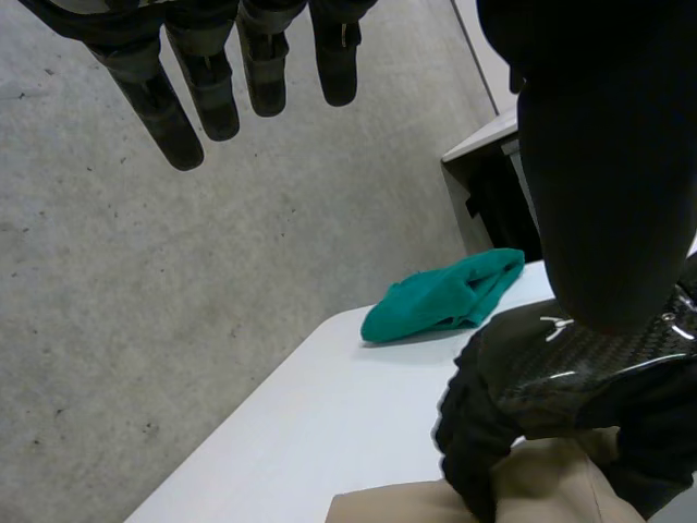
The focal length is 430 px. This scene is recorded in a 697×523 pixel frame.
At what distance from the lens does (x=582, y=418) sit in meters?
0.18

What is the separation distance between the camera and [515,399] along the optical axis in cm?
19.0
